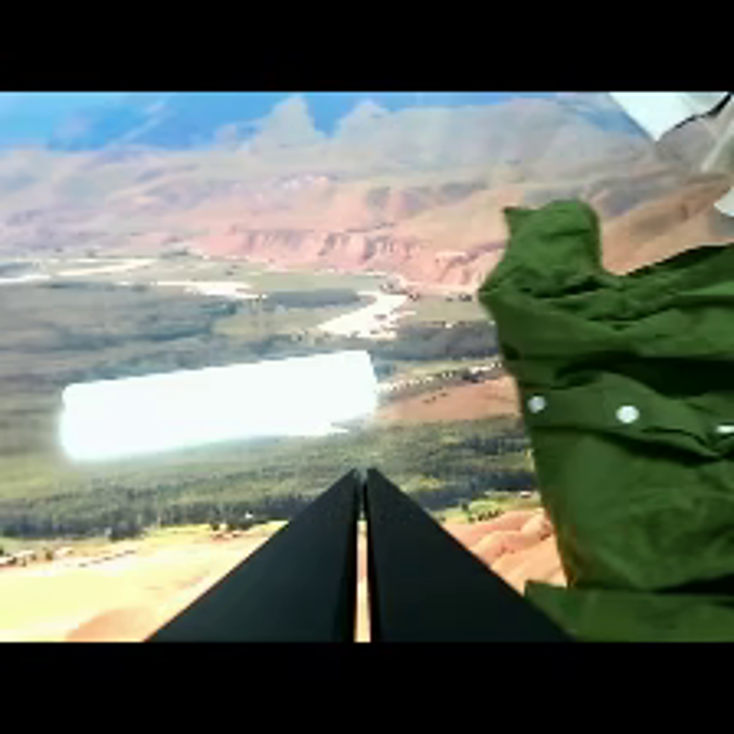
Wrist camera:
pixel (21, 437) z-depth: 0.539 metres.
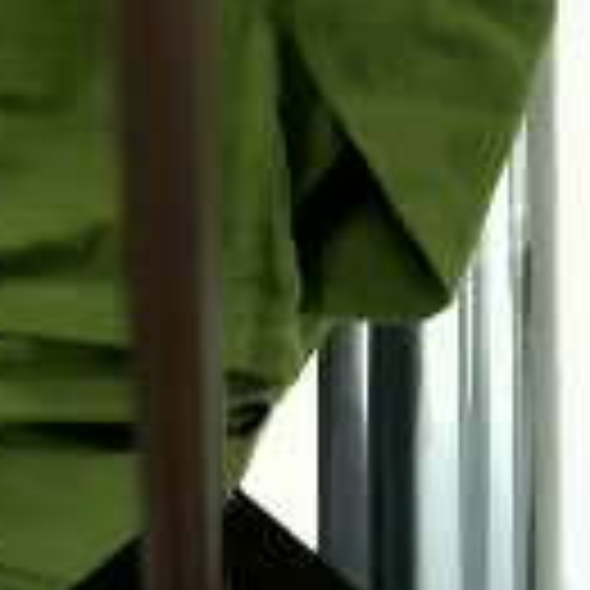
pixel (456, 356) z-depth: 0.327 metres.
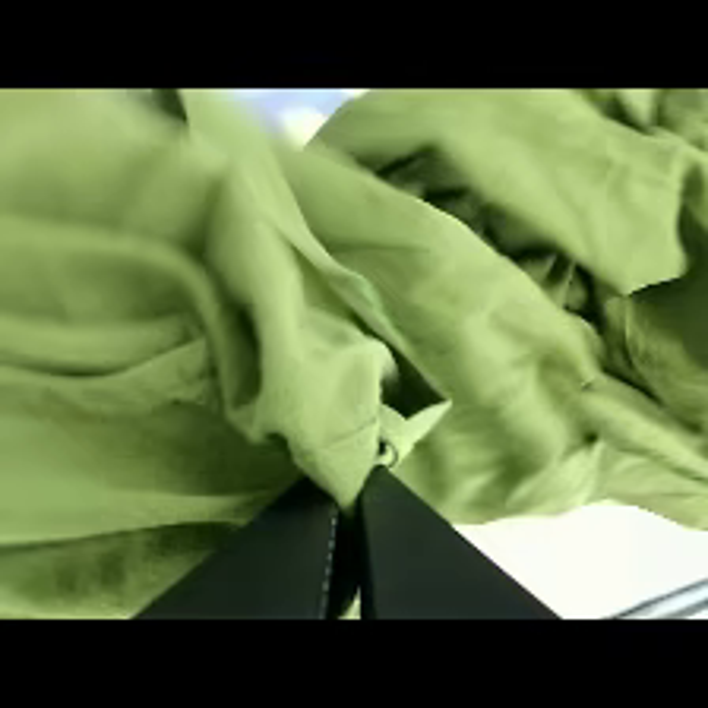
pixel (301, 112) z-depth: 0.346 metres.
